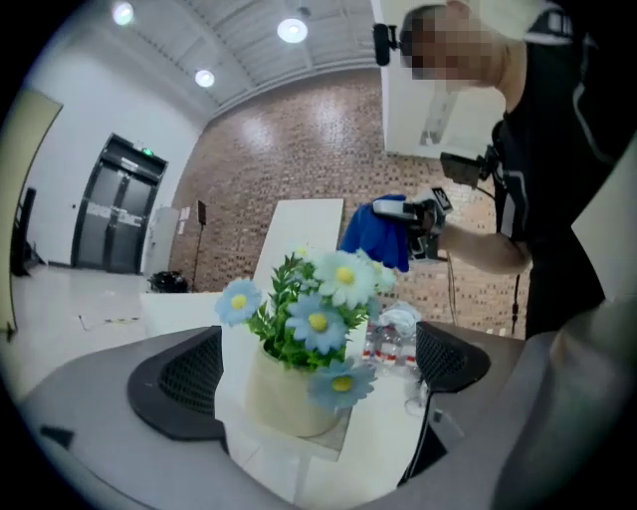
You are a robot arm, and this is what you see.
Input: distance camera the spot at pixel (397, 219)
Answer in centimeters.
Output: About 24.2 cm.
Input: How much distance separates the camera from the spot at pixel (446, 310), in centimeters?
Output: About 138.7 cm.
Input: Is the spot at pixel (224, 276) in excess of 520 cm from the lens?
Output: No.
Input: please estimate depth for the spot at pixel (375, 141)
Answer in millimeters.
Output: About 1773 mm.
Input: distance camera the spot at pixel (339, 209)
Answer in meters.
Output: About 1.710 m.
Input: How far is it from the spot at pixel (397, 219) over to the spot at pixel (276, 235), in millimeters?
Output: About 1739 mm.
